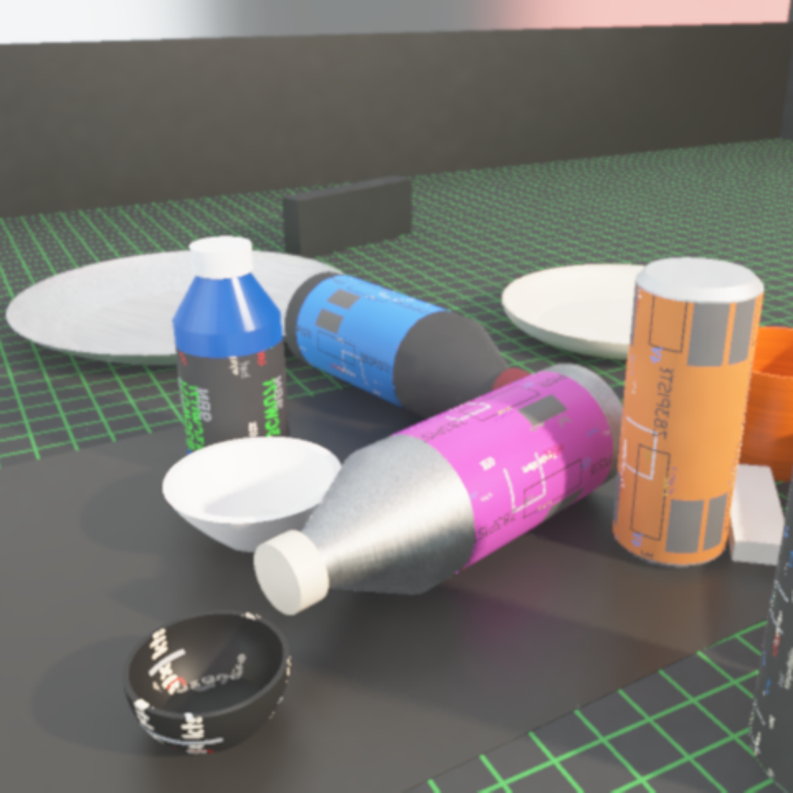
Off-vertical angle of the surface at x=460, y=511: 23 deg
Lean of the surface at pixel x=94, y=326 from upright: 90 deg
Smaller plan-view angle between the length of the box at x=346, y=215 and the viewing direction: 48 deg
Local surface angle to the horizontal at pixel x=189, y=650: 70 deg
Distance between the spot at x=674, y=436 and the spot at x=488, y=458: 3 inches
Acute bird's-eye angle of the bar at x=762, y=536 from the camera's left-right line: 77 deg
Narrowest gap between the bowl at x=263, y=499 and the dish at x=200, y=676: 2 inches
